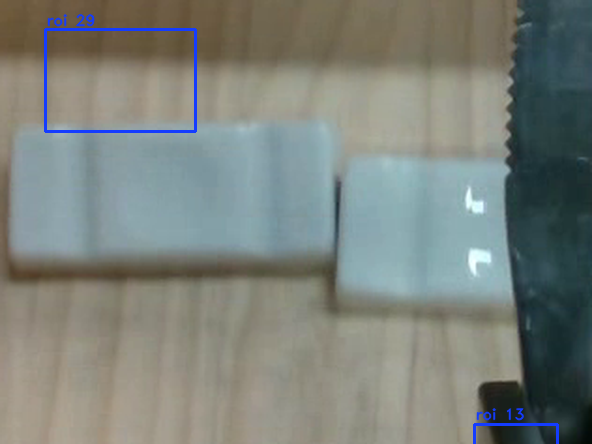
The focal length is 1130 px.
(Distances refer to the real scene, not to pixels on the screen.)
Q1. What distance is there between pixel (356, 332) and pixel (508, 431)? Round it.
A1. 8 inches.

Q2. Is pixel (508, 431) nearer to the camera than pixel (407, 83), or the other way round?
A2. Pixel (508, 431).

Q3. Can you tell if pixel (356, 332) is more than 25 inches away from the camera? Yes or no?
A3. No.

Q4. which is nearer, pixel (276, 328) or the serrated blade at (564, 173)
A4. The serrated blade at (564, 173).

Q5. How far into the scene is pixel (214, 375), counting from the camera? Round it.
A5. 14 inches.

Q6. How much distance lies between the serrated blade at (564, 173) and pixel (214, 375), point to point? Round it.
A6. 8 inches.

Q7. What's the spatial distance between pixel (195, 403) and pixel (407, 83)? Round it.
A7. 5 inches.

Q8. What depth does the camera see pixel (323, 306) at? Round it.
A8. 14 inches.

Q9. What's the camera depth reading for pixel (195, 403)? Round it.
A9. 14 inches.

